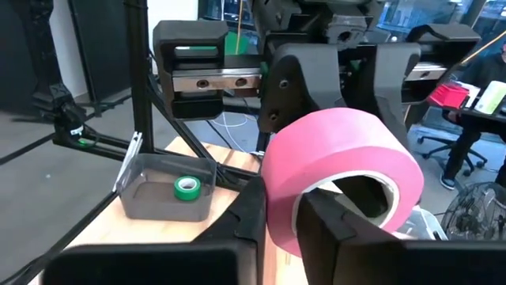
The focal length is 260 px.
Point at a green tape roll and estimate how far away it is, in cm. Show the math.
Position in the image: (186, 184)
Edges: (174, 188), (200, 188)
Span in pixels = 200 − 174 = 26 px
Actual span ≈ 6.1 cm
Distance from the camera = focal length × actual span / span in pixels = 260 × 6.1 / 26 = 61.0 cm
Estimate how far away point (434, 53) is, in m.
0.160
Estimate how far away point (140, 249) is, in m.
0.035
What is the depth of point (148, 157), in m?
0.636
